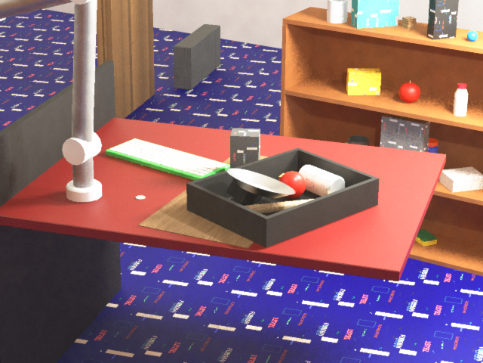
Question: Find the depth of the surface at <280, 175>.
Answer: About 3.09 meters.

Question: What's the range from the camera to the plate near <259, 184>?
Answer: About 2.95 meters.

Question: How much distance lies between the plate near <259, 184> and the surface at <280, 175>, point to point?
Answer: About 0.15 meters.

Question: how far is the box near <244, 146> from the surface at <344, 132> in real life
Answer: About 1.29 meters.

